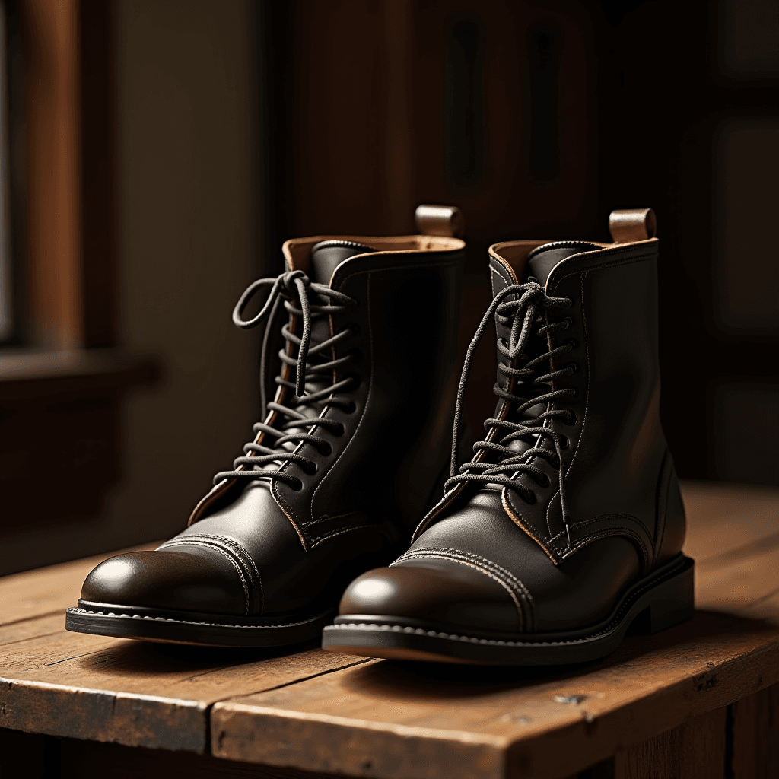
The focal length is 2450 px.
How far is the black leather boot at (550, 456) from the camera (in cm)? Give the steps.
Opposite edges: (508, 242), (508, 664)
True span ≈ 23.2 cm
Span in the image = 664 - 242 = 422 px
Distance = focal length · true span / span in the image = 2450 · 23.2 / 422 = 134.7 cm
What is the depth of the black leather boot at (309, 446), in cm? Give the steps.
Opposite edges: (442, 205), (201, 645)
True span ≈ 28.4 cm
Span in the image = √((442 - 201)² + (645 - 205)²) = 502 px
Distance = focal length · true span / span in the image = 2450 · 28.4 / 502 = 138.6 cm
